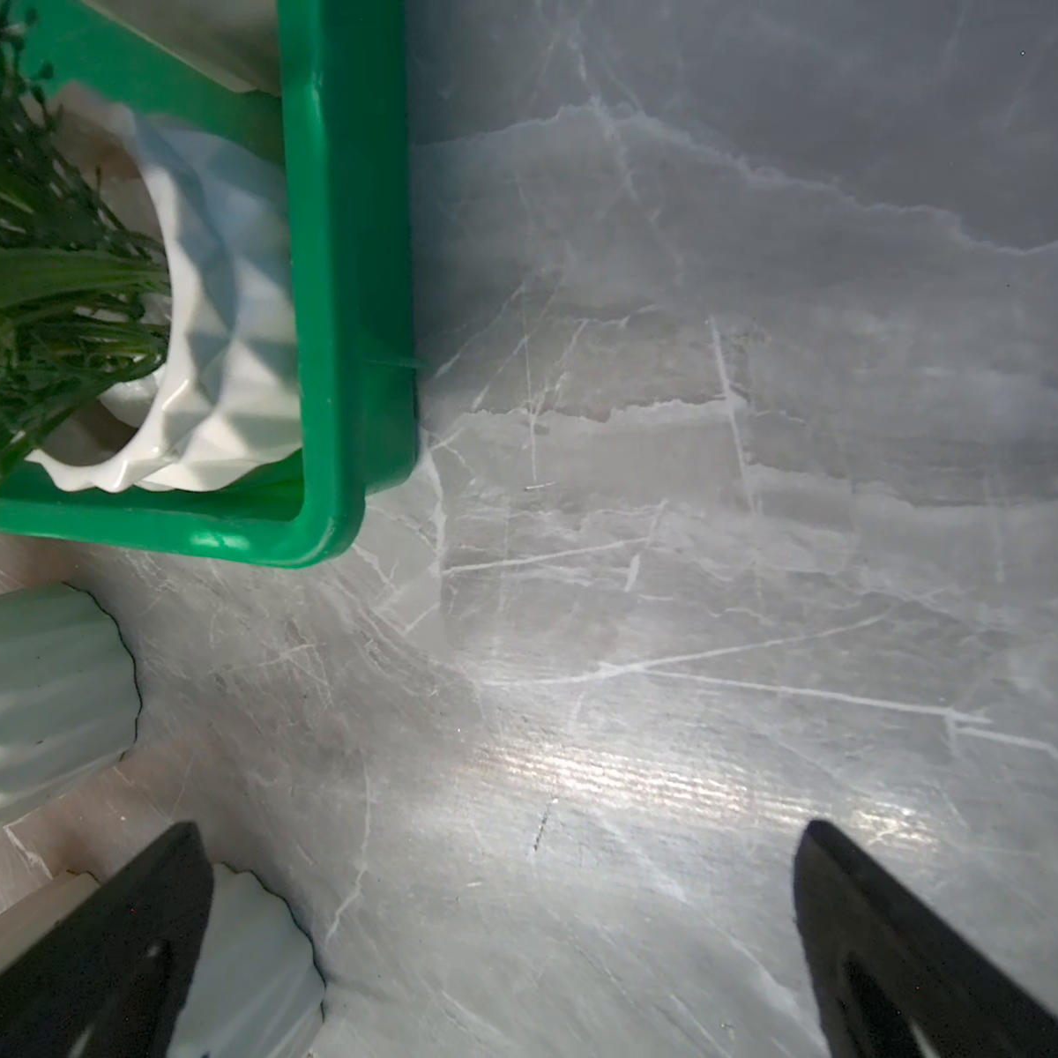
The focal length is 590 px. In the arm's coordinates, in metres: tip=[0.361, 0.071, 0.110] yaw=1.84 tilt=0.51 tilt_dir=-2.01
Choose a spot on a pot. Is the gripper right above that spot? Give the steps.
Pot: at (3, 681)
Spot straight below the gripper: (627, 649)
Offset right in the image ≈ -0.237 m
Offset up in the image ≈ -0.031 m
Image right, in the arm's axes = (cos(yaw), sin(yaw)) = (cos(1.84), sin(1.84)) = (-0.266, 0.964)
Image up, in the arm's axes = (-sin(yaw), cos(yaw)) = (-0.964, -0.266)
Move = offset right · image right + offset up · image up = -0.237 · (-0.266, 0.964) + (-0.031) · (-0.964, -0.266) = (0.093, -0.220) m
New position = tip + move = (0.361, 0.071) + (0.093, -0.220) = (0.454, -0.149) m
Length of the move = √(0.093² + (-0.220)²) = 0.239 m
Lined up (within 0.02 m)? 0.239 ≥ 0.02, so no
